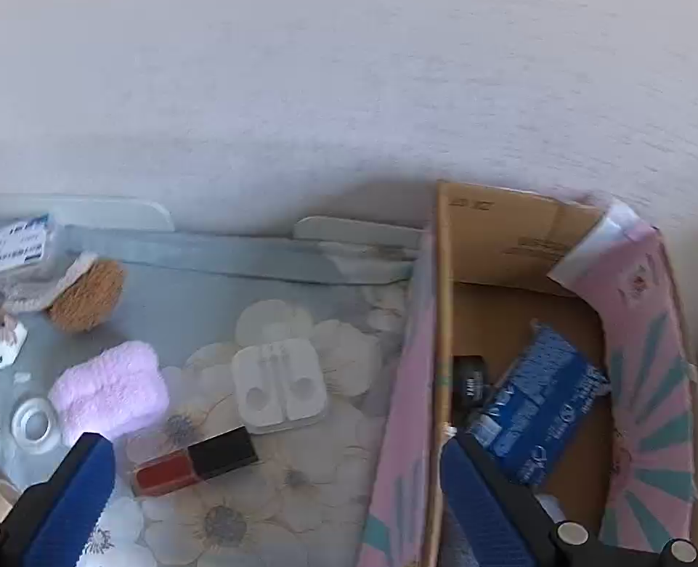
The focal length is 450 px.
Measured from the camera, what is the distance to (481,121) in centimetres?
24.1

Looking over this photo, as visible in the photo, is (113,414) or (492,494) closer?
(492,494)

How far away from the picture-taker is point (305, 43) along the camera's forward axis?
8.60 inches

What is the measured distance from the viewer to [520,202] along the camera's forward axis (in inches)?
10.42

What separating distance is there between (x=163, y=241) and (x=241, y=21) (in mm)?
202

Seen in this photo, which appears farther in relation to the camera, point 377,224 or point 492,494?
point 377,224

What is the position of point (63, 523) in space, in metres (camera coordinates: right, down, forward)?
(-0.056, 0.049, 0.067)

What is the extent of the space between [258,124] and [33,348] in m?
0.25

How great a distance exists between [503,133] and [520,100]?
1.01 inches

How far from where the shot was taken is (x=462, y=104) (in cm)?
23.5

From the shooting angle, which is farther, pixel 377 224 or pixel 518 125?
pixel 377 224

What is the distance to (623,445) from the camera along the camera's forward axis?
0.851 feet

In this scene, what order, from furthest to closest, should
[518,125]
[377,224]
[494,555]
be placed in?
[377,224] > [518,125] > [494,555]

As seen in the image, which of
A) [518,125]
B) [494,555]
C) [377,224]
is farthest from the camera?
[377,224]

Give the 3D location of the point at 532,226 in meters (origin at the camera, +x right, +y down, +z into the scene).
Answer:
(0.125, -0.039, 0.281)

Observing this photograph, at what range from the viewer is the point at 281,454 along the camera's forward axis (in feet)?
0.91

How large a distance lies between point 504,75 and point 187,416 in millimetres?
294

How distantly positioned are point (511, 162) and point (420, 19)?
107 millimetres

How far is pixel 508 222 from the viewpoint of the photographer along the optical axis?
0.921 feet

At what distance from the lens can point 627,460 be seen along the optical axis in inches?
9.81

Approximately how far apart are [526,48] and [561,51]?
0.02 meters

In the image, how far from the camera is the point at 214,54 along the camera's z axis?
220mm

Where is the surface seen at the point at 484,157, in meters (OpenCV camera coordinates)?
(0.087, -0.078, 0.263)
